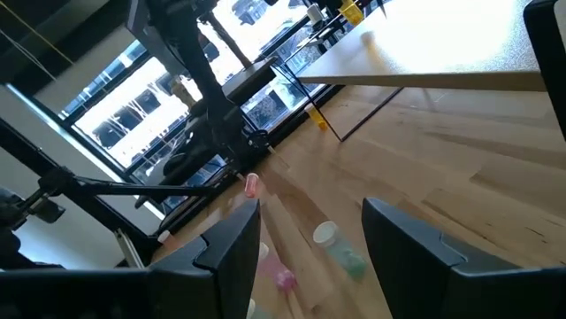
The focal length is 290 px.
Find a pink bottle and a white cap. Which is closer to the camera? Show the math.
Pink bottle: at (271, 268), depth ~ 39.4 cm
White cap: at (325, 233), depth ~ 28.4 cm
Compare the depths: 28.4 < 39.4
Answer: white cap
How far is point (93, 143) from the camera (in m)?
3.344
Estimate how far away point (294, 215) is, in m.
0.459
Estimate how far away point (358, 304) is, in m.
0.274
